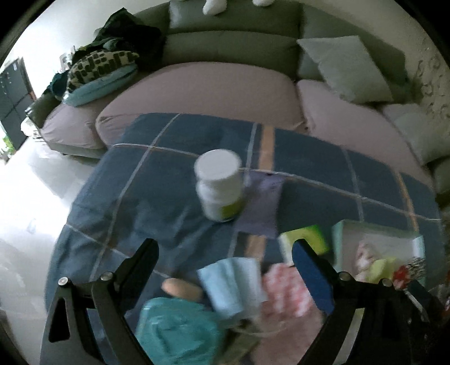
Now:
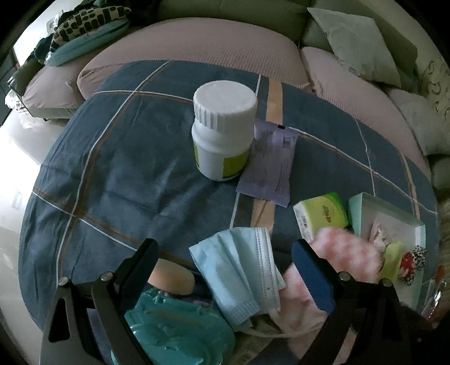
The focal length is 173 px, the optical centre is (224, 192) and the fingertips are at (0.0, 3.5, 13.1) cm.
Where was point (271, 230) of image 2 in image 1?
[261, 257]
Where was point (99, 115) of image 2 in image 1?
[123, 166]
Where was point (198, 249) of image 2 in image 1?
[204, 271]
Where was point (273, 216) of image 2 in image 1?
[263, 246]
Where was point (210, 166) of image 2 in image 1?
[212, 212]
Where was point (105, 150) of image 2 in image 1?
[131, 197]
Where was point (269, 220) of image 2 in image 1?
[260, 249]
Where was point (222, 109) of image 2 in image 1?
[214, 176]
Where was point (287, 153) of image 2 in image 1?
[275, 195]
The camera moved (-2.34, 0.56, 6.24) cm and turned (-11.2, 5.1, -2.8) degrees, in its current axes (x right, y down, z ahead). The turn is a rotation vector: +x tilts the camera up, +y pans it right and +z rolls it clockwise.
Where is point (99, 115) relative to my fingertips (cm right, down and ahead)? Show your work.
Same point in image 1: (123, 166)
Lens distortion: too large to triangulate
Estimated depth ~ 20.1 cm
Right of the camera ~ -19.9 cm
Down from the camera ~ -12.4 cm
Offset = (right, down, depth) - fingertips = (-19.9, -12.4, 20.1) - (0.0, 3.5, 13.1) = (-19.9, -15.9, 7.0) cm
If I closed now, would that point be between the fingertips? no
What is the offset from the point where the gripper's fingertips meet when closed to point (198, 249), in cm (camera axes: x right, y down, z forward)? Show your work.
Same point in image 1: (204, 271)
Lens distortion: too large to triangulate
Estimated depth ~ 15.3 cm
Right of the camera ~ -2.4 cm
Down from the camera ~ 5.2 cm
Offset = (right, down, depth) - fingertips = (-2.4, 5.2, 15.3) - (0.0, 3.5, 13.1) = (-2.4, 1.7, 2.2) cm
If I closed now, would that point be between the fingertips? no
